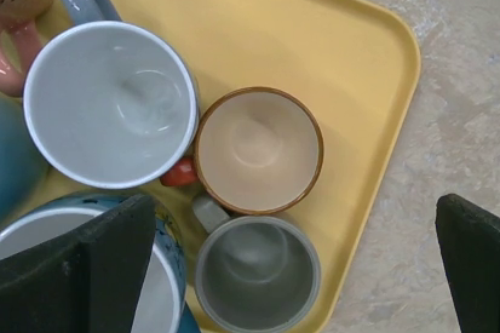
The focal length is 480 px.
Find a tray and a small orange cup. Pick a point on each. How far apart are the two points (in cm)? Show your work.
Tray: pixel (363, 38), depth ~ 29.0 cm
Small orange cup: pixel (259, 151), depth ~ 28.5 cm
Gap across the image ~ 9.4 cm
Depth gap = 29.0 - 28.5 = 0.5 cm
Distance = sqrt(gap across the image**2 + depth gap**2) = sqrt(9.4**2 + 0.5**2) = 9.4 cm
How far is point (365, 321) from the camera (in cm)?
32.1
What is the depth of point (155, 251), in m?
0.19
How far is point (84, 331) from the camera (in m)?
0.10
